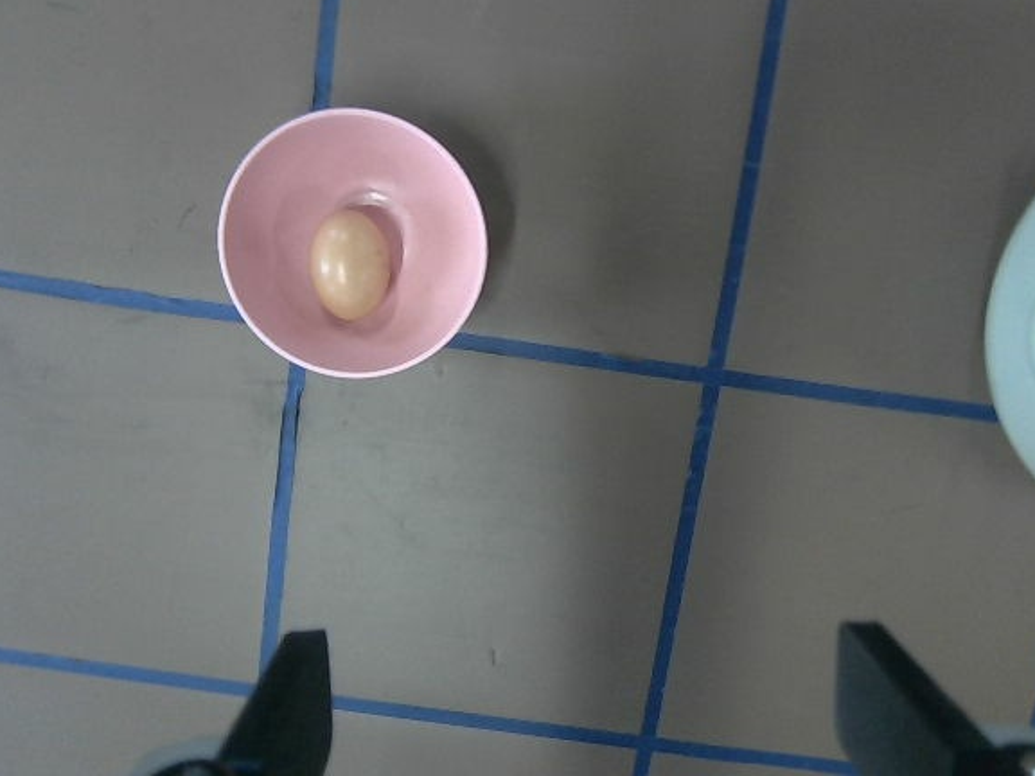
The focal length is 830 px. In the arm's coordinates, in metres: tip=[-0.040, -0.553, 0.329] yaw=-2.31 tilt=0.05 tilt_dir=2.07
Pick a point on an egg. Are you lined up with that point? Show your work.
Egg: pixel (349, 246)
Where the gripper would land: (541, 363)
Offset right in the image ~ -0.104 m
Offset up in the image ~ 0.069 m
Image right, in the arm's axes = (cos(yaw), sin(yaw)) = (cos(-2.31), sin(-2.31)) = (-0.674, -0.739)
Image up, in the arm's axes = (-sin(yaw), cos(yaw)) = (0.739, -0.674)
Move = offset right * image right + offset up * image up = -0.104 * (-0.674, -0.739) + 0.069 * (0.739, -0.674) = (0.121, 0.030) m
Goal = tip + move = (-0.040, -0.553) + (0.121, 0.030) = (0.081, -0.523) m
Distance to move = sqrt(0.121**2 + 0.030**2) = 0.125 m
Lined up (within 0.02 m)? 0.125 >= 0.02, so no
